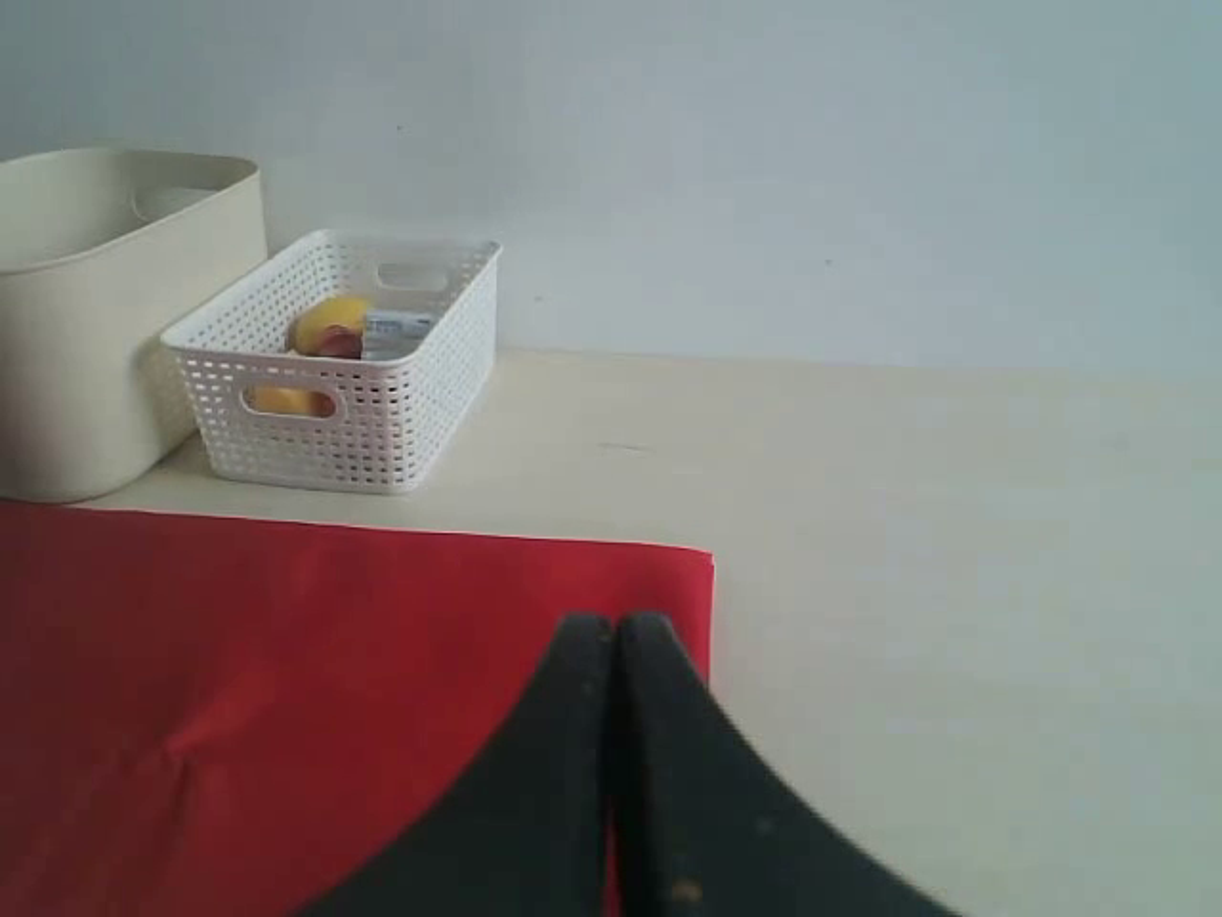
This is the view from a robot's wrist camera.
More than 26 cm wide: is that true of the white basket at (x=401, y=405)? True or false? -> false
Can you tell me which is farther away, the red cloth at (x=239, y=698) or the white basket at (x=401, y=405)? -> the white basket
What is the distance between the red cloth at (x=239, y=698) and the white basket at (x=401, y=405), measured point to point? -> roughly 17.7 cm
